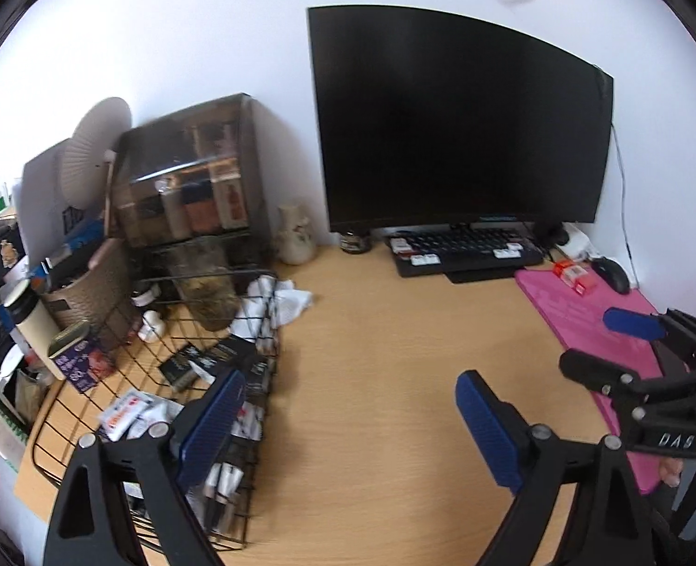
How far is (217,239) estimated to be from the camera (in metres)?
0.365

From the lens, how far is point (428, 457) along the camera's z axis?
225 millimetres

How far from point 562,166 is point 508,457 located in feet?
1.665

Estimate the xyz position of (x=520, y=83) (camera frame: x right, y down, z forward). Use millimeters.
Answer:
(250, -293, 282)

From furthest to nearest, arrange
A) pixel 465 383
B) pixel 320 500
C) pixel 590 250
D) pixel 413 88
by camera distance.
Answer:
pixel 590 250 → pixel 413 88 → pixel 320 500 → pixel 465 383

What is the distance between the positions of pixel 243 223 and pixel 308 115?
0.229 metres

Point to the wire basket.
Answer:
(259,273)

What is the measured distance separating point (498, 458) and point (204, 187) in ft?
1.392

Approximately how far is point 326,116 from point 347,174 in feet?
0.272

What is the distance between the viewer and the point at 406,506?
0.187m

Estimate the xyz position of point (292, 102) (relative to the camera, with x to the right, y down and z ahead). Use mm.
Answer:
(-97, -317, 420)

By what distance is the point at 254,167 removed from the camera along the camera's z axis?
0.438 meters

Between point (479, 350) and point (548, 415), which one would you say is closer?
point (548, 415)

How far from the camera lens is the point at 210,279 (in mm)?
339

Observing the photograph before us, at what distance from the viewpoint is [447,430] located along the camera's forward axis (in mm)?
246

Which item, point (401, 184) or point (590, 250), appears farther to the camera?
point (590, 250)

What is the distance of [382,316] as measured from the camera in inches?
15.60

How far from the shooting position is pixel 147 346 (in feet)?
1.136
